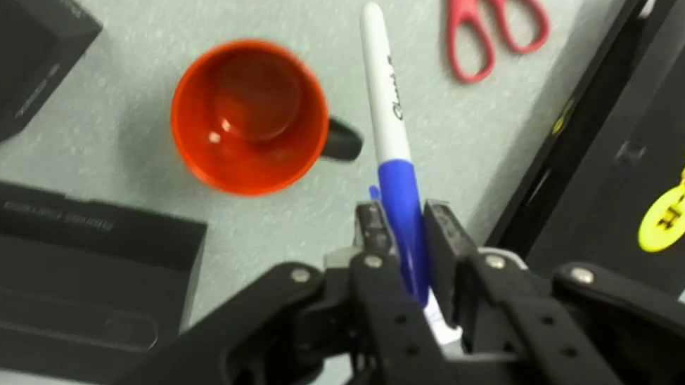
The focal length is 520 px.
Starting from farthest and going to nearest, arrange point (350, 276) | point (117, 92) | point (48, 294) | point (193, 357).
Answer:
1. point (117, 92)
2. point (48, 294)
3. point (350, 276)
4. point (193, 357)

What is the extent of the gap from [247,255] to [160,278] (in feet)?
0.31

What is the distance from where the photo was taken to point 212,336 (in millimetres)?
98

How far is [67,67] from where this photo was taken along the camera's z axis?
0.34 m

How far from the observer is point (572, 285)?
0.12 meters

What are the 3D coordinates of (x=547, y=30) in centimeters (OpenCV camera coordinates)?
(14.1, -11.2, 36.3)

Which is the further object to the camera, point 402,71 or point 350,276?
point 402,71

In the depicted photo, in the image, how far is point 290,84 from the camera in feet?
1.17

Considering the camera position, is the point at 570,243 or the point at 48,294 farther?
the point at 570,243

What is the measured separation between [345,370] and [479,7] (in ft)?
1.07

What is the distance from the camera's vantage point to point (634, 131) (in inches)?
13.64

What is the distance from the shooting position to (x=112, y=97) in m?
0.36

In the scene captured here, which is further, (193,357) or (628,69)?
(628,69)

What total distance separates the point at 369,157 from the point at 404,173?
0.22 metres

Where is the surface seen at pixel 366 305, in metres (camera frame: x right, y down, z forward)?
(0.005, 0.022, 0.103)

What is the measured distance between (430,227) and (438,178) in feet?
0.83

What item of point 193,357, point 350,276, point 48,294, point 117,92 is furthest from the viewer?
point 117,92

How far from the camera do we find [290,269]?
0.393 feet

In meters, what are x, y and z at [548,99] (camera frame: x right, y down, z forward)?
(0.151, -0.069, 0.390)

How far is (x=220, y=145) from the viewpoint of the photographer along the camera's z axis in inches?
13.89

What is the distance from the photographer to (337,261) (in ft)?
0.46

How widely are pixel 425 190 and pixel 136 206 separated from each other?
0.23 m

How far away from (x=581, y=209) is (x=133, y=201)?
32.5cm
